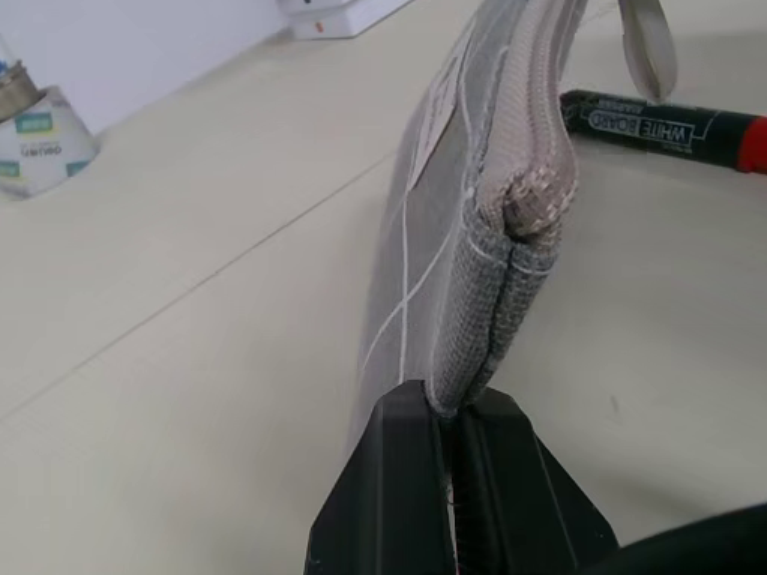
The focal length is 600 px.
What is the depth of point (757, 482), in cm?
13.3
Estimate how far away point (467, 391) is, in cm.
7.7
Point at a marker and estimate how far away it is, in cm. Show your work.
Position in the image: (745, 143)
Edges: (703, 161), (711, 110)
Apparent size = sqrt((711 - 703)^2 + (161 - 110)^2) = 52 px
Actual size: about 1.9 cm
Distance = focal length * actual size / apparent size = 600 * 1.9 / 52 = 21.9 cm
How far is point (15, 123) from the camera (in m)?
0.47
